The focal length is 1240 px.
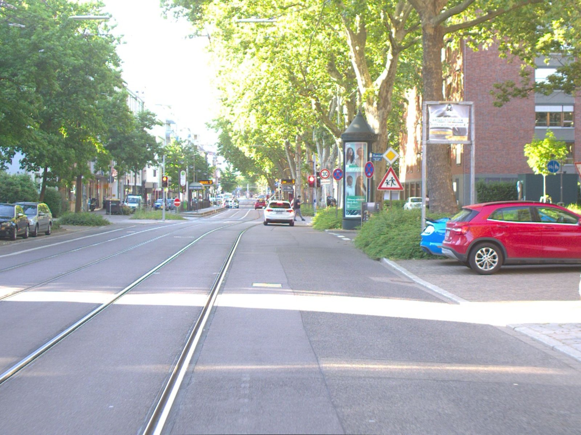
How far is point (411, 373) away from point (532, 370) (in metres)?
1.39

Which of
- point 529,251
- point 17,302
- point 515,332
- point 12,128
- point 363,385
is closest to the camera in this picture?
point 363,385

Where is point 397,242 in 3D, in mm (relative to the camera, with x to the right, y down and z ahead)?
(2801, 658, 32718)

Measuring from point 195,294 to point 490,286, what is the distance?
642cm

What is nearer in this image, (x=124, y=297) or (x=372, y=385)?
(x=372, y=385)

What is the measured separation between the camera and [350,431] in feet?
27.1

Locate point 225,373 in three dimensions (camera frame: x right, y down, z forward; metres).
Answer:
(-0.57, 1.36, 10.86)

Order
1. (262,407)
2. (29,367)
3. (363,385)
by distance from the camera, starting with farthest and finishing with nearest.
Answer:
(29,367), (363,385), (262,407)

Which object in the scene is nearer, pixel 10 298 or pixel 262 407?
pixel 262 407

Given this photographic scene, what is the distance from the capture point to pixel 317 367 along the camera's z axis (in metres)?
11.2

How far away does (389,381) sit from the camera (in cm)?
1049

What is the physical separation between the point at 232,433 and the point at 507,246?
18.6 m

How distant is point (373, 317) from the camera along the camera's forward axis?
16.3 meters

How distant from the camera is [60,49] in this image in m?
43.4

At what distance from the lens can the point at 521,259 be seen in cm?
2582

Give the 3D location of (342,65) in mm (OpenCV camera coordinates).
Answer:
(3154, -9124, 74805)

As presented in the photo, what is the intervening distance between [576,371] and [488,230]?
14.1 metres

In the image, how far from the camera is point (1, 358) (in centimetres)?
1153

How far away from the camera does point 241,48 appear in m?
70.4

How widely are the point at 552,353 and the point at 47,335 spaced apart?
17.8ft

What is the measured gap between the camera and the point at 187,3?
130 feet

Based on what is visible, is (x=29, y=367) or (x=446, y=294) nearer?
(x=29, y=367)

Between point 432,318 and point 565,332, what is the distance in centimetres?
214
